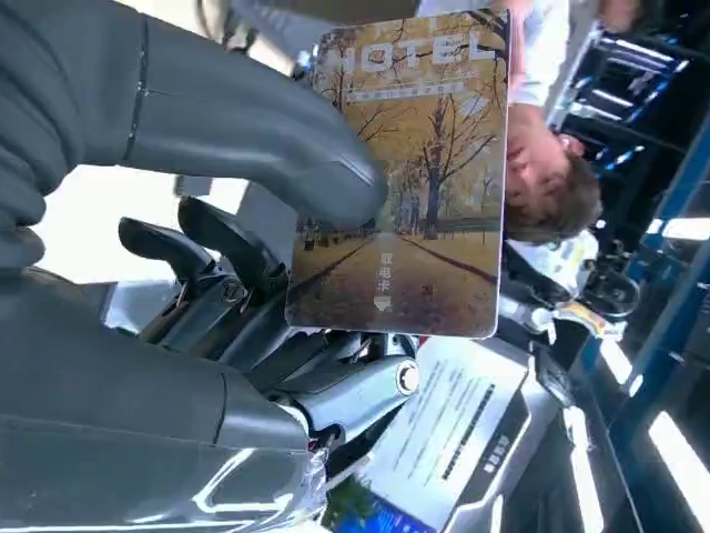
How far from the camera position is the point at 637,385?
3419 millimetres

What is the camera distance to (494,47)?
0.391 ft

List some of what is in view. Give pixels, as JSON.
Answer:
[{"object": "card", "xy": [404, 179]}]

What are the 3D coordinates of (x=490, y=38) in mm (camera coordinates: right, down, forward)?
(34, -58, 120)

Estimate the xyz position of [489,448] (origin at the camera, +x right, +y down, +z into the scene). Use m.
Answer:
(1.785, 2.398, 6.234)

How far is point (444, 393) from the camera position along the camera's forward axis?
21.002 feet

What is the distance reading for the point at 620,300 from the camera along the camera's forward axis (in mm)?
1967

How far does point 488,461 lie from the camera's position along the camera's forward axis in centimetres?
624.8

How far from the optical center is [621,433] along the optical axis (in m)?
3.427

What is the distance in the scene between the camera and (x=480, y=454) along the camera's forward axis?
20.618 feet

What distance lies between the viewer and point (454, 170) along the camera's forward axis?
0.118 metres
